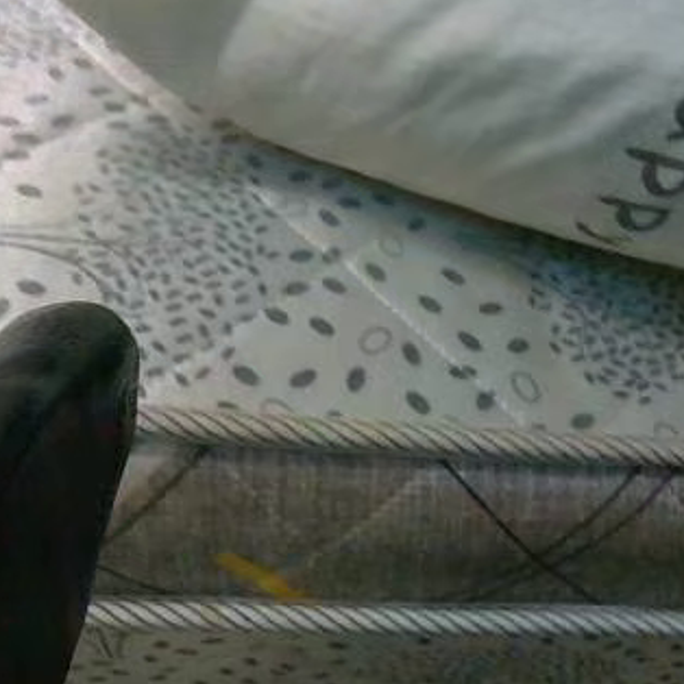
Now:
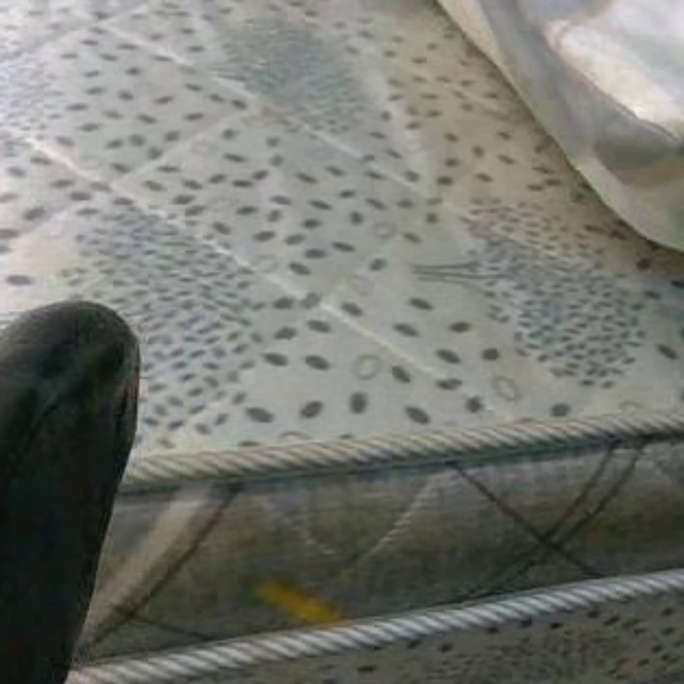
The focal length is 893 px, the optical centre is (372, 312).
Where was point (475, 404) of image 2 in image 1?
[487, 399]
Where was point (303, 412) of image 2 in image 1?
[294, 380]
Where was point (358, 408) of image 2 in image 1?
[354, 384]
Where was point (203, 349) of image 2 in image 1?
[202, 294]
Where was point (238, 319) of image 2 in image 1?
[247, 265]
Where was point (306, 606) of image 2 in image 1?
[267, 580]
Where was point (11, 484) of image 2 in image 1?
on the gripper
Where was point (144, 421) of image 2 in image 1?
hidden
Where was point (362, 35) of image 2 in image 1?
out of view
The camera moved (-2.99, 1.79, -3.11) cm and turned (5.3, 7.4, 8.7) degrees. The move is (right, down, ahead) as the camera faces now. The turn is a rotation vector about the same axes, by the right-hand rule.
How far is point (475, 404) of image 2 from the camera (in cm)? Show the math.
Same point in image 1: (487, 399)
Lens distortion: small
Corrected for the turn = (487, 399) rotated by (-5.3, -7.4, -8.7) degrees = (390, 472)
Parallax in x = 390 - 475 = -85 px
Pixels from centre = 390 - 372 = 18 px
Depth = (focal length * move right - pixels from centre * move ahead) / parallax = (893 * (-2.99) - 18 * (-3.11)) / (-85) = (-2670.07 - (-55.98)) / (-85) = -2614.09 / (-85) = 30.8 cm
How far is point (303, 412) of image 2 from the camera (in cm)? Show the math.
Same point in image 1: (294, 380)
Lens distortion: small
Corrected for the turn = (294, 380) rotated by (-5.3, -7.4, -8.7) degrees = (193, 486)
Parallax in x = 193 - 303 = -110 px
Pixels from centre = 193 - 372 = -179 px
Depth = (focal length * move right - pixels from centre * move ahead) / parallax = (893 * (-2.99) - (-179) * (-3.11)) / (-110) = (-2670.07 - 556.69) / (-110) = -3226.76 / (-110) = 29.3 cm
